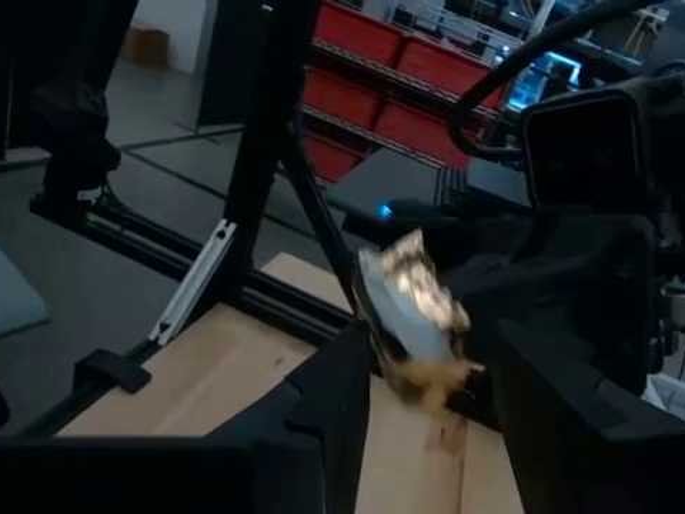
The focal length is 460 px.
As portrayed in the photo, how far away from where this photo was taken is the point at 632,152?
0.16 m

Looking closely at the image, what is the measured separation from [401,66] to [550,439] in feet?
8.27

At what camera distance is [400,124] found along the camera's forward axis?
96.54 inches

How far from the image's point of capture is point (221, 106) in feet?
12.62

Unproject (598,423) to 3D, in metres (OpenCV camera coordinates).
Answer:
(0.034, 0.022, 0.058)

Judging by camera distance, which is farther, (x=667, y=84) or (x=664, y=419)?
(x=667, y=84)

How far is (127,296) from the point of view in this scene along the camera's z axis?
183.4cm

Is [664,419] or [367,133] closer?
[664,419]

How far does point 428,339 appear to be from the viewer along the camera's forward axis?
0.368ft

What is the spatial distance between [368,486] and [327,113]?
2.37 metres

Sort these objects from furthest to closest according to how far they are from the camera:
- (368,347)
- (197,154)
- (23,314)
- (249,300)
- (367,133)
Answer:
(197,154) > (367,133) > (23,314) > (249,300) > (368,347)

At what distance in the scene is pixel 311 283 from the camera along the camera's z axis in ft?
2.22

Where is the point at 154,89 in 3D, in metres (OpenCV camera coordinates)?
(-1.686, -1.515, 4.309)

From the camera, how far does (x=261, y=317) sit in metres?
0.58

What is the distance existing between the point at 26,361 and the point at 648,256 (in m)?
1.68

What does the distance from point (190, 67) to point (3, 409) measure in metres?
4.29

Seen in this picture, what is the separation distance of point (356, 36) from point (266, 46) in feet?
7.03

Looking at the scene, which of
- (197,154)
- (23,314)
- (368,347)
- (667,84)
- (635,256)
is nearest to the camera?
(368,347)

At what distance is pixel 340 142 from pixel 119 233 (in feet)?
6.81

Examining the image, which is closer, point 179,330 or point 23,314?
point 179,330

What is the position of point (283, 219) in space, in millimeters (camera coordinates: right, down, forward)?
(-332, -216, 2685)

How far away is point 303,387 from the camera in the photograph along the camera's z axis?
72 mm

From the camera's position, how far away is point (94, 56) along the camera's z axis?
1.974 feet
